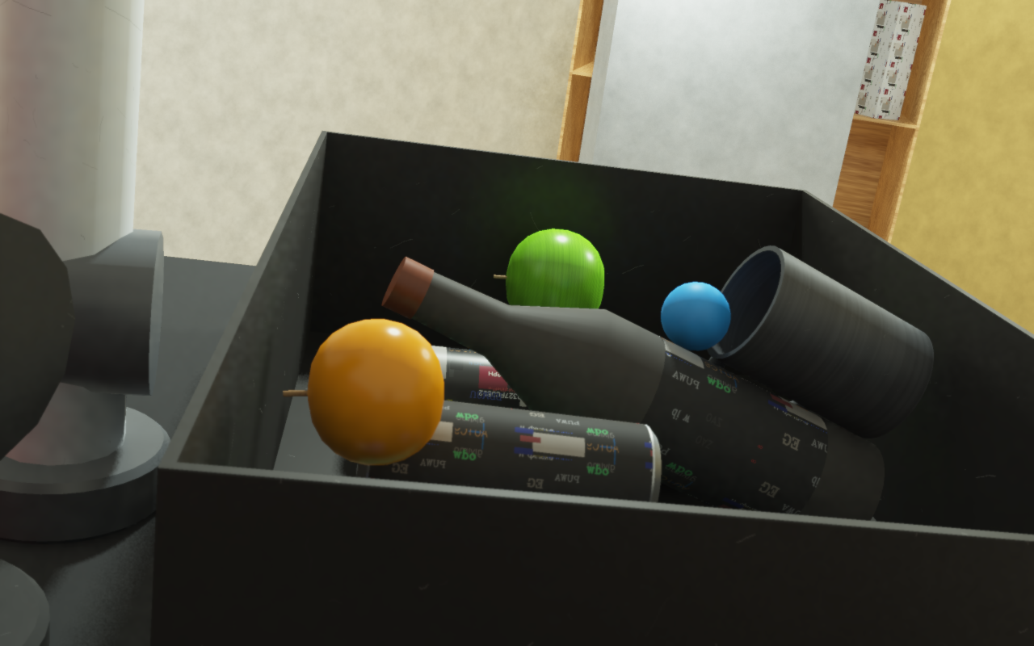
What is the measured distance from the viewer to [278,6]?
3190 millimetres

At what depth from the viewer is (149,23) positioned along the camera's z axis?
3011 mm

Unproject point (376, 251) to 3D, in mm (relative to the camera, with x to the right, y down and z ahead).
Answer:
(-114, -58, 914)

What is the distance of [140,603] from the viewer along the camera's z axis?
0.542 meters

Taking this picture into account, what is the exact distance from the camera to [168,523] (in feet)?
1.060

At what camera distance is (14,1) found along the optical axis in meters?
0.545

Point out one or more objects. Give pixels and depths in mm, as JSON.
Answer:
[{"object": "ball", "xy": [695, 316], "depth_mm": 630}, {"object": "bottle", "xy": [662, 390], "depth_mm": 611}]

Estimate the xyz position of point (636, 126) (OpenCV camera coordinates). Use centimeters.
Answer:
(20.9, -34.5, 196.5)

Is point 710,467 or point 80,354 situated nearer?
point 80,354

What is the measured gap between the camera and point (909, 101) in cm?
230.3

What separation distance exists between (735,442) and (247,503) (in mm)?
358

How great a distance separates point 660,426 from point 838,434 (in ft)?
0.382

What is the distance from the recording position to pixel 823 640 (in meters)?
0.356

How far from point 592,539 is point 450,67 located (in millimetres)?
3355

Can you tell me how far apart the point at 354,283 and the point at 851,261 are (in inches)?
15.43

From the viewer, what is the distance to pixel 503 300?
0.937 meters

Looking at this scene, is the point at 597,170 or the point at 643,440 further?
the point at 597,170
